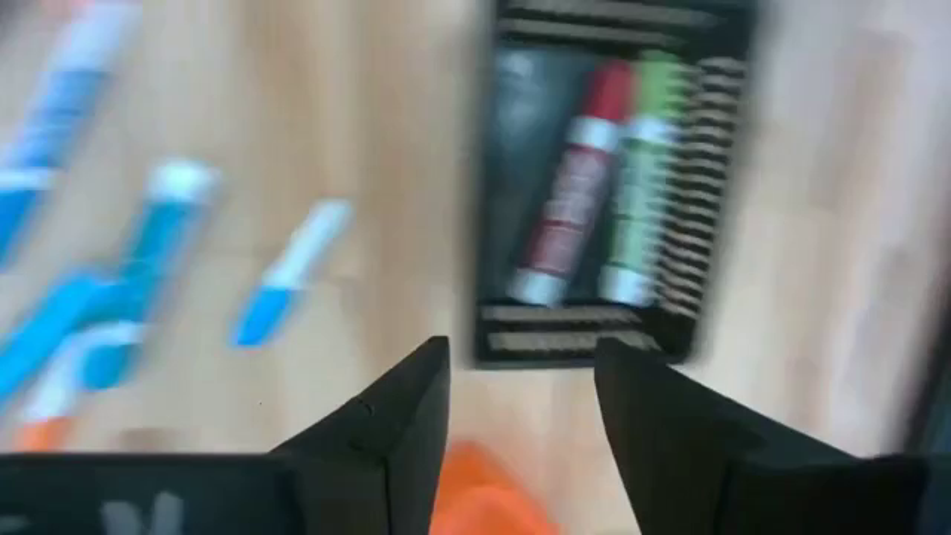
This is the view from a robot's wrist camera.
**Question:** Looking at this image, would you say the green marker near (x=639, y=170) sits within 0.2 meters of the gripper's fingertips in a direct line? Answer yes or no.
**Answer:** Yes.

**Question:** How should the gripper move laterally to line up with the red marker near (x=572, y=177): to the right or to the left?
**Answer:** Right.

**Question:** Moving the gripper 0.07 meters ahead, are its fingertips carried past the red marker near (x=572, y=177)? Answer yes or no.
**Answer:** No.

